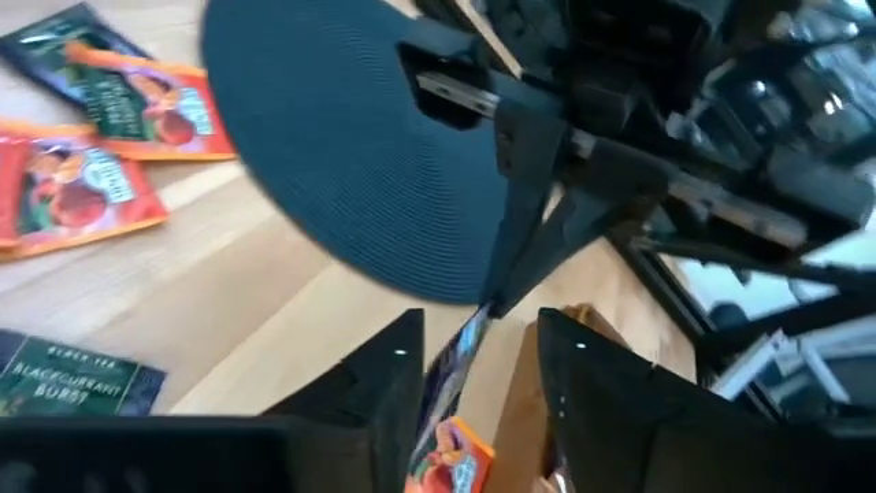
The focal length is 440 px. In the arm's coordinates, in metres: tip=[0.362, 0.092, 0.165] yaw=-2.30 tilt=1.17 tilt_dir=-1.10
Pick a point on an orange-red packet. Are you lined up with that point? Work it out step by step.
Orange-red packet: pixel (153, 114)
Going straight down, the gripper lands at: (231, 464)
Error right in the picture ≈ -0.103 m
Error up in the picture ≈ 0.168 m
Picture right, in the arm's axes = (cos(yaw), sin(yaw)) = (cos(-2.30), sin(-2.30)) = (-0.666, -0.746)
Picture up, in the arm's axes = (-sin(yaw), cos(yaw)) = (0.746, -0.666)
Move = error right * picture right + error up * picture up = -0.103 * (-0.666, -0.746) + 0.168 * (0.746, -0.666) = (0.194, -0.035) m
New position = tip + move = (0.362, 0.092) + (0.194, -0.035) = (0.556, 0.057) m
Distance to move = sqrt(0.194^2 + (-0.035)^2) = 0.197 m
Lined up (within 0.02 m)? 0.197 >= 0.02, so no
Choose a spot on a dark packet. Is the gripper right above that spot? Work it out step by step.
Dark packet: pixel (32, 47)
Going straight down, the gripper lands at: (231, 464)
Error right in the picture ≈ -0.164 m
Error up in the picture ≈ 0.176 m
Picture right, in the arm's axes = (cos(yaw), sin(yaw)) = (cos(-2.30), sin(-2.30)) = (-0.666, -0.746)
Picture up, in the arm's axes = (-sin(yaw), cos(yaw)) = (0.746, -0.666)
Move = error right * picture right + error up * picture up = -0.164 * (-0.666, -0.746) + 0.176 * (0.746, -0.666) = (0.241, 0.005) m
New position = tip + move = (0.362, 0.092) + (0.241, 0.005) = (0.603, 0.097) m
Distance to move = sqrt(0.241^2 + 0.005^2) = 0.241 m
Lined up (within 0.02 m)? 0.241 >= 0.02, so no
